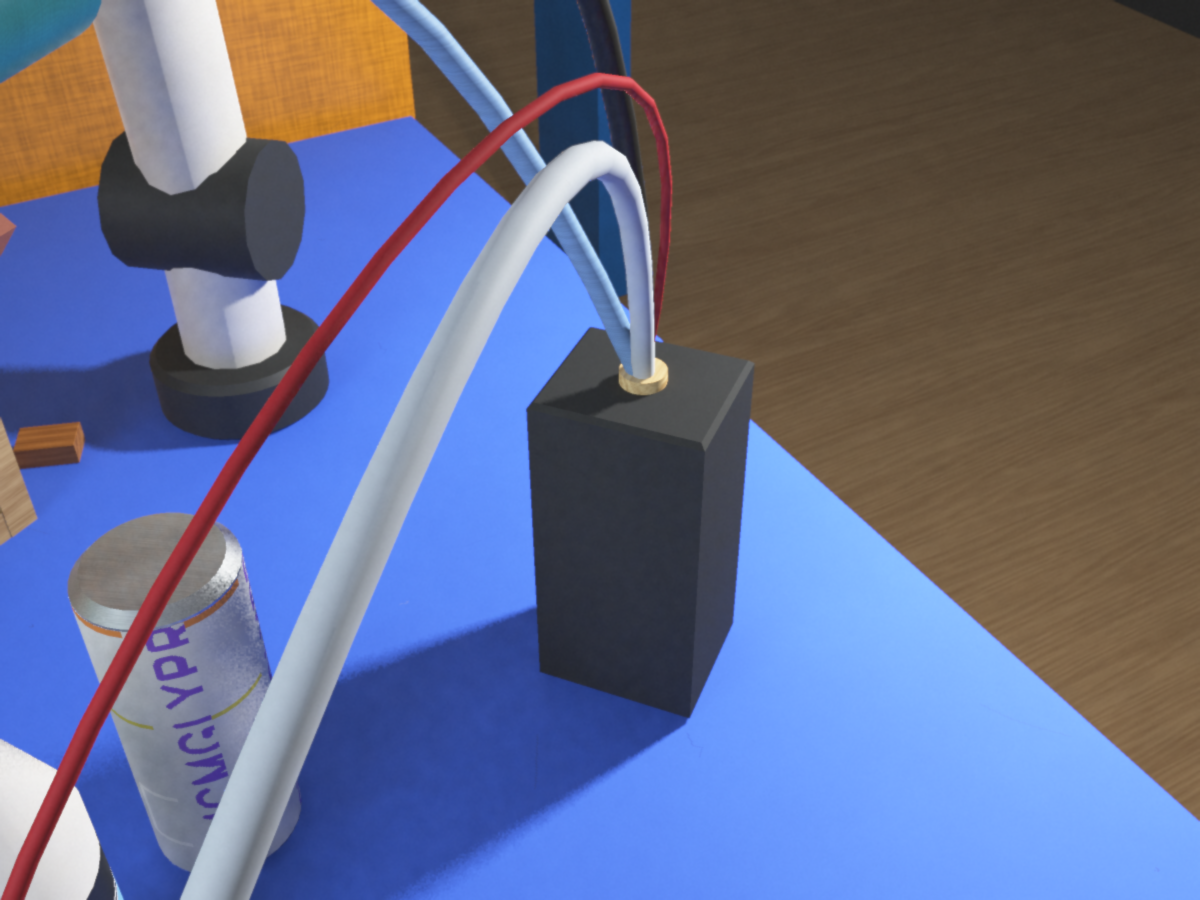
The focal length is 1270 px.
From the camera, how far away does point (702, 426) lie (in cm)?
43.8

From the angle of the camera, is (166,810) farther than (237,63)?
No

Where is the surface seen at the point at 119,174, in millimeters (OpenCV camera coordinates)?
(-227, -130, 599)

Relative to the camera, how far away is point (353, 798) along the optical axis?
487 mm

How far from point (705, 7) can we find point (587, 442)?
2.803 meters

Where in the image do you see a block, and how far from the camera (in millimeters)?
(49,445), 644 millimeters

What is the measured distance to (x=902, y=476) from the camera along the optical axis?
162.7 cm

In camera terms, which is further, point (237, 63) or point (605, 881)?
point (237, 63)

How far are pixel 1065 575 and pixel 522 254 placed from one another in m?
1.389

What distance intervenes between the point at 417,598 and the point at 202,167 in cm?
22.3

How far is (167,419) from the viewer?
0.674m

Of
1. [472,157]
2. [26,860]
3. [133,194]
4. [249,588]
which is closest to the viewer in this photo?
[26,860]

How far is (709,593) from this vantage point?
49.3 centimetres

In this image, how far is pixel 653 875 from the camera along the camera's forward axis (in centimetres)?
45.9

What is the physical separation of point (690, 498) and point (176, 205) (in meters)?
0.304

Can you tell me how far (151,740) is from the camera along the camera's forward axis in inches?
16.16

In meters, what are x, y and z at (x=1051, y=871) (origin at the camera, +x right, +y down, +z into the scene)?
(0.164, 0.153, 0.460)

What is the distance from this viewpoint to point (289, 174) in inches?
24.85
